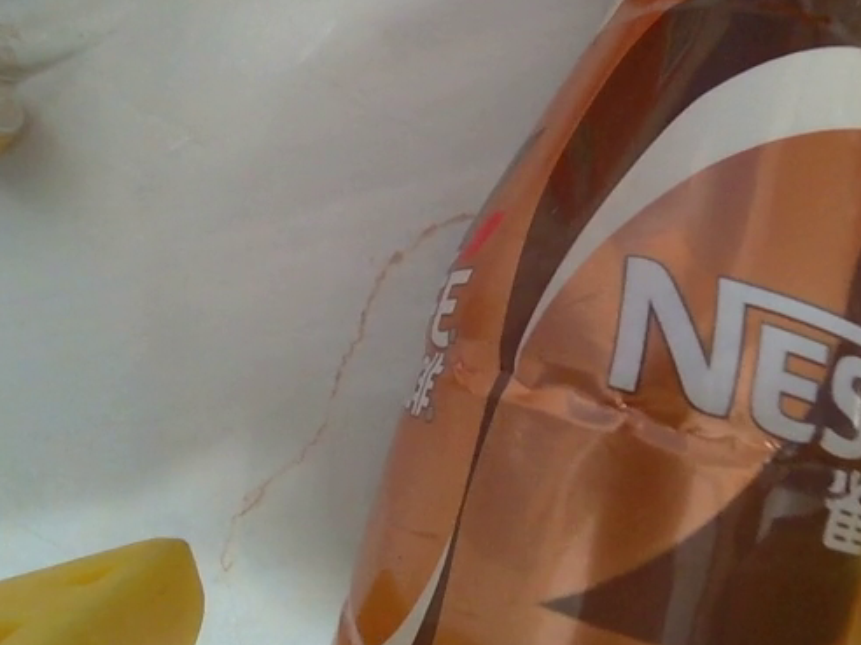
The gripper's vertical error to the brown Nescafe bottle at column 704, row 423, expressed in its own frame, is 0.04 m up.
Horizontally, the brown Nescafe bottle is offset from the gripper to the right.
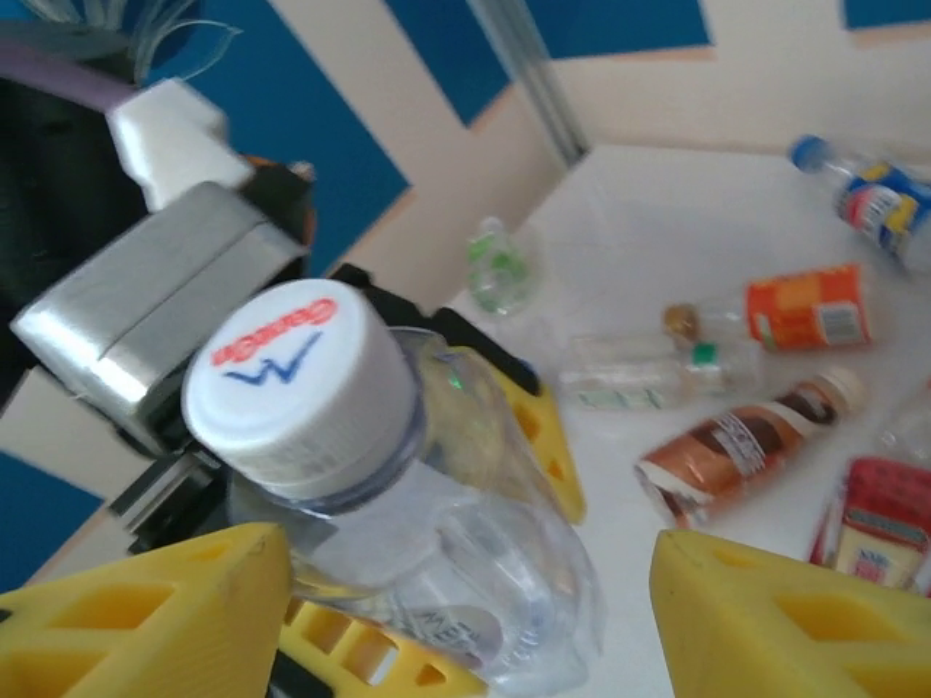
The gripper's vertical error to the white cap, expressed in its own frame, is 0.03 m up.
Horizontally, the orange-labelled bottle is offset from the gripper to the right.
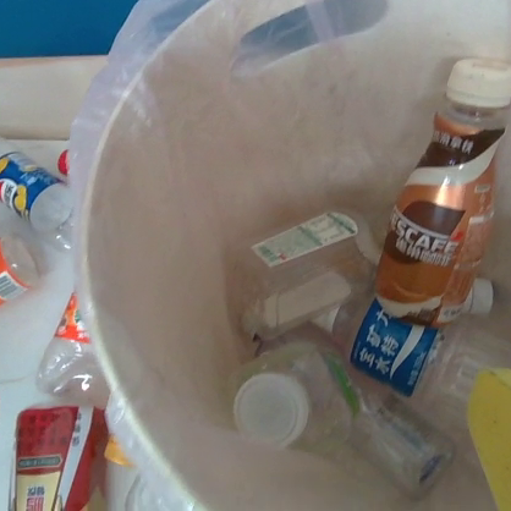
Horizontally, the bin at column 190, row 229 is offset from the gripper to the left.
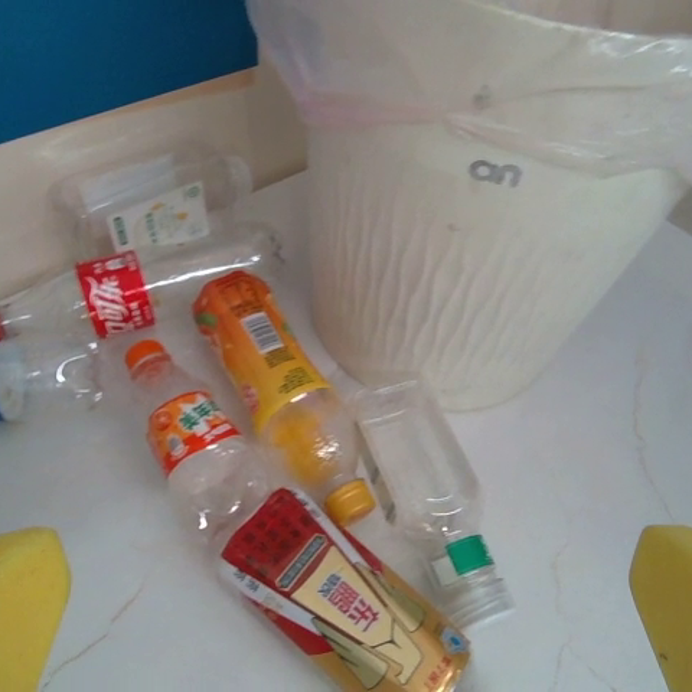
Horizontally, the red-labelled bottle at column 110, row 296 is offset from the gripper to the left.
